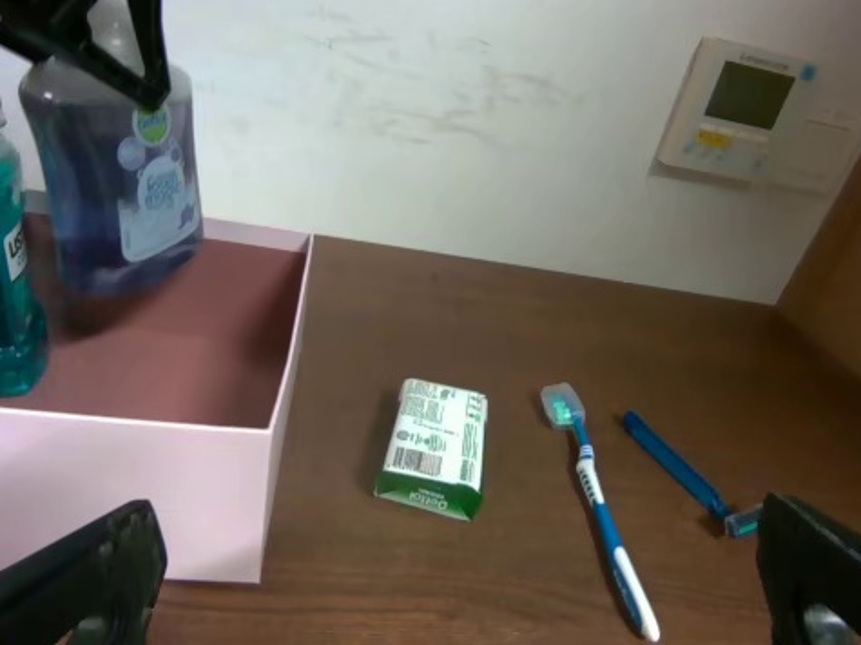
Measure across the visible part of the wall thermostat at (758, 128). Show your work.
Actual size ≈ 12.4 cm
Edges: (746, 180), (776, 54)
Size in the image = √((776 − 746)² + (180 − 54)²) = 130 px
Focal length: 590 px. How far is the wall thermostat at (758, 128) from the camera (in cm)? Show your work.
Distance from the camera = focal length × actual size / size in the image = 590 × 12.4 / 130 = 56.3 cm
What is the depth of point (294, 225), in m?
0.61
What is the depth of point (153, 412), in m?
0.34
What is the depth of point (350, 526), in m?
0.30
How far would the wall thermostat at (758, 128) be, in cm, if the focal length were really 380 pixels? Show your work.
Distance from the camera = focal length × actual size / size in the image = 380 × 12.4 / 130 = 36.2 cm
